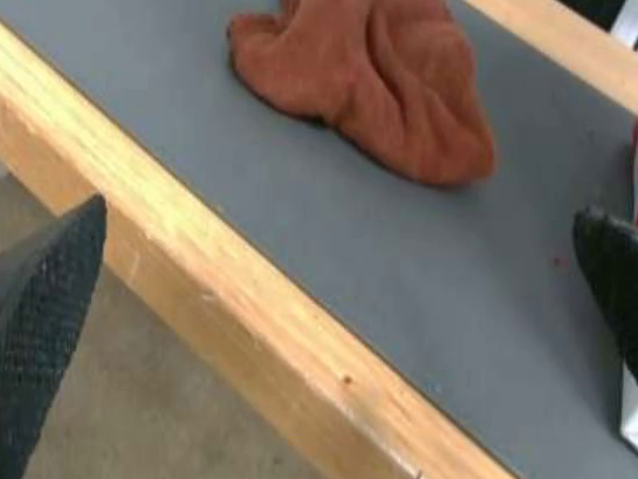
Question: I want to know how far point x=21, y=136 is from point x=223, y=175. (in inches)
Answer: 2.9 inches

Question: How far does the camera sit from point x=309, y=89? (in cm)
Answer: 25.4 centimetres

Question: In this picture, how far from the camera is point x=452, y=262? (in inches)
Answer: 9.4 inches

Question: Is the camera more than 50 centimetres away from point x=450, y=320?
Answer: no

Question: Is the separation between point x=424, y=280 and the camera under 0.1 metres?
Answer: no

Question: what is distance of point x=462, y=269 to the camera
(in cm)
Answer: 23.8 centimetres

